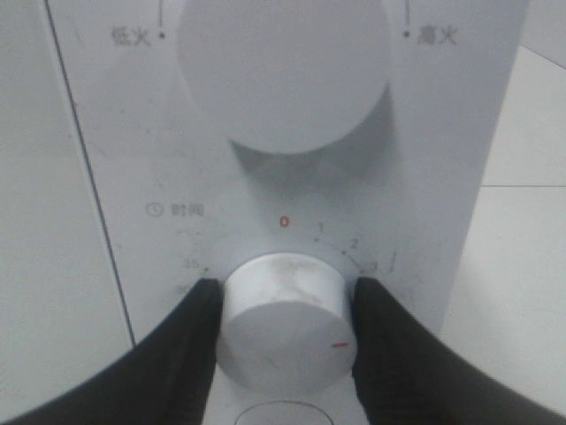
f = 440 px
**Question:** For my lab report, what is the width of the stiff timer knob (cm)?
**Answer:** Side to side, the width of the stiff timer knob is about 3.2 cm.

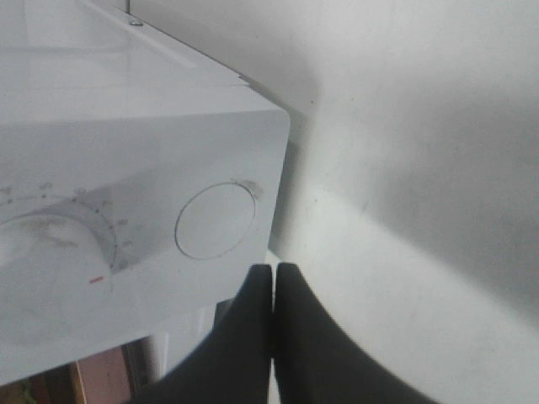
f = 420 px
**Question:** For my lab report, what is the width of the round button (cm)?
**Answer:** Side to side, the width of the round button is about 3.5 cm.

